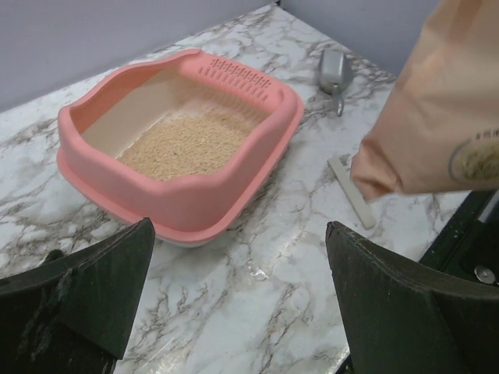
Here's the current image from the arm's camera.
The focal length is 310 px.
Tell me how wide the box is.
0.273 m.
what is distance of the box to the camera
0.386 m.
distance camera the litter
0.549 m.
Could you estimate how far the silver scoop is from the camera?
0.693 m.
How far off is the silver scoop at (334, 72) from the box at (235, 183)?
0.455 m.
